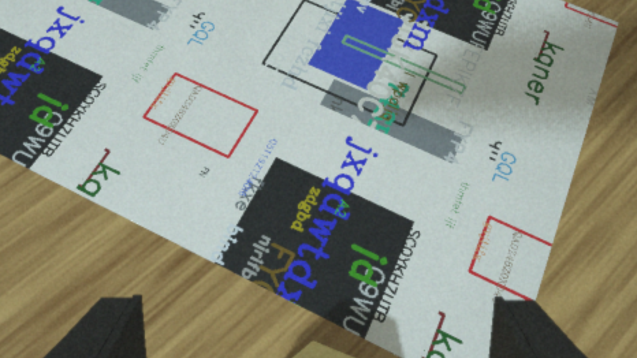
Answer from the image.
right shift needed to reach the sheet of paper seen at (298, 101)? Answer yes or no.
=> no
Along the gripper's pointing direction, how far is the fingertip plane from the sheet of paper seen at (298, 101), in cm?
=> 17.6 cm
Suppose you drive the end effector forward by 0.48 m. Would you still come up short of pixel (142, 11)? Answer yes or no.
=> no
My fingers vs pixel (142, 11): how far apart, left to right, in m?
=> left by 0.091 m
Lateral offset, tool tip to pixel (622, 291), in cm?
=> right by 12.8 cm
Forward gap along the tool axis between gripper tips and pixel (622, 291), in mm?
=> 121 mm
